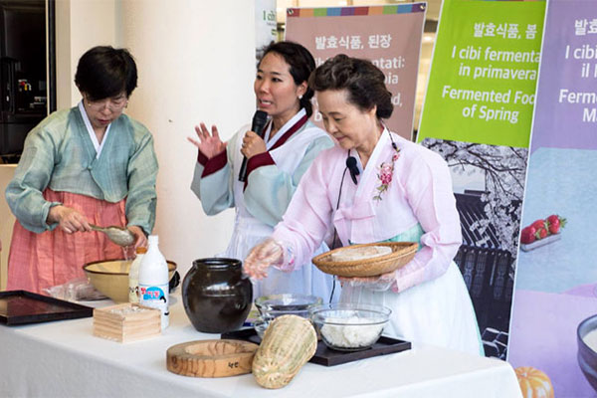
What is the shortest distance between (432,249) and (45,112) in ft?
9.59

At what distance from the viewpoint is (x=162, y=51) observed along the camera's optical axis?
376 centimetres

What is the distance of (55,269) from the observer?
301 centimetres

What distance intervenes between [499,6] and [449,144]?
0.61 m

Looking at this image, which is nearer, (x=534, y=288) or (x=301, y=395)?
(x=301, y=395)

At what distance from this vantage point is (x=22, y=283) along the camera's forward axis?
9.98ft

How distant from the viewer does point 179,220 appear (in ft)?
12.6

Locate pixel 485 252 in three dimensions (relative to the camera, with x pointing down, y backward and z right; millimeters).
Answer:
(226, -3520, 791)

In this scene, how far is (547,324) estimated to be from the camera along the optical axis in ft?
11.0

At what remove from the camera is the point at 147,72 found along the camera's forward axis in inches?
149

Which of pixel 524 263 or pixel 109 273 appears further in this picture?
pixel 524 263

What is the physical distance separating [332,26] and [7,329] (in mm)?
2376

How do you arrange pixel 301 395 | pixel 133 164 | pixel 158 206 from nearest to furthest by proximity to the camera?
1. pixel 301 395
2. pixel 133 164
3. pixel 158 206

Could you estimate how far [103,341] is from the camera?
2.01 m

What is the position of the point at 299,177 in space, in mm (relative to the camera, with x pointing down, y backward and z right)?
(-72, -2777, 5)

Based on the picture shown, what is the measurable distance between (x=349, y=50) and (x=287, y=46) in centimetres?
119

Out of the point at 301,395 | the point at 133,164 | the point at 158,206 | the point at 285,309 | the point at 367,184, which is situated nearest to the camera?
the point at 301,395

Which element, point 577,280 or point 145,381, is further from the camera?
point 577,280

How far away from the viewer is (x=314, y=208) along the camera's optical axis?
249cm

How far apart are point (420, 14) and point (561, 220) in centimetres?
115

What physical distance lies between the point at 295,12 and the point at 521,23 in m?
1.19

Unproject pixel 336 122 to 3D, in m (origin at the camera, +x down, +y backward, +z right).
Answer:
(-0.22, -2.37, 0.11)

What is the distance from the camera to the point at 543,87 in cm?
335
